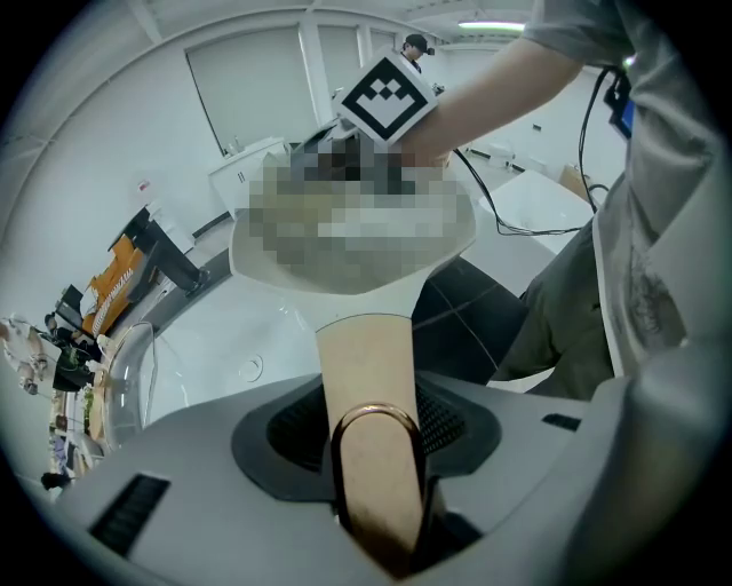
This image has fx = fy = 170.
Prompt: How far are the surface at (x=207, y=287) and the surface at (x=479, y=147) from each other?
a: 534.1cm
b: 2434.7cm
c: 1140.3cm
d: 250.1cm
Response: a

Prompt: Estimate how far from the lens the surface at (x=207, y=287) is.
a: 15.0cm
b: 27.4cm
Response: b

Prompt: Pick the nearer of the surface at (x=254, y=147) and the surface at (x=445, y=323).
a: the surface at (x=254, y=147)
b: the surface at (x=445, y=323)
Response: b

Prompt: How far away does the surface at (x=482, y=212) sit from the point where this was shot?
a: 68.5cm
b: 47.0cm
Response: a

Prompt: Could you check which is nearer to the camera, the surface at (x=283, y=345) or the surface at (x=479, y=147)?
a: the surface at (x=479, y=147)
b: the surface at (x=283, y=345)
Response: b

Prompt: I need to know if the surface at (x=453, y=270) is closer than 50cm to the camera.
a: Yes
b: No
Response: a

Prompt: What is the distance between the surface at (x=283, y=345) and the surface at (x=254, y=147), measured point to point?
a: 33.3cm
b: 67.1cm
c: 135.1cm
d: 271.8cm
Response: d

